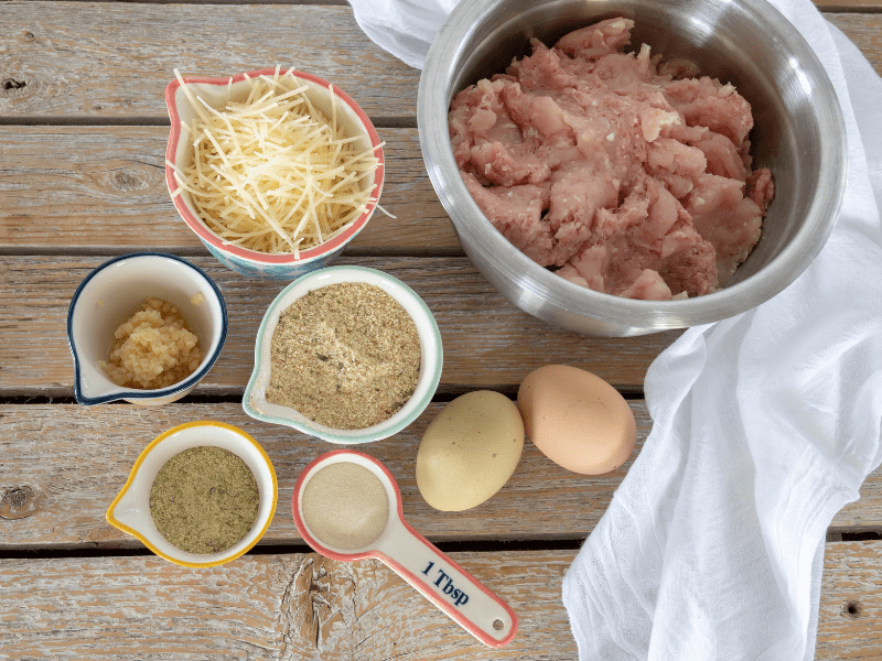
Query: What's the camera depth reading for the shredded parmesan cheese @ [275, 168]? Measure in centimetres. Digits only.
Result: 41.5
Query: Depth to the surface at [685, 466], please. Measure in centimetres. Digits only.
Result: 44.3
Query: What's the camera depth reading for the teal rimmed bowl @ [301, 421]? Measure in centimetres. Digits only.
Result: 41.4
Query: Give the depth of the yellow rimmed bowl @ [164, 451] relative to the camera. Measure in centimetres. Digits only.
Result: 42.6
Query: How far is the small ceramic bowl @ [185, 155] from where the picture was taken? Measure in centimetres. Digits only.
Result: 41.9
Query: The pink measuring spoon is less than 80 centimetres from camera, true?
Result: yes
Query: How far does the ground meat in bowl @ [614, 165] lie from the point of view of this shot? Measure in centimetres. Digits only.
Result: 42.7
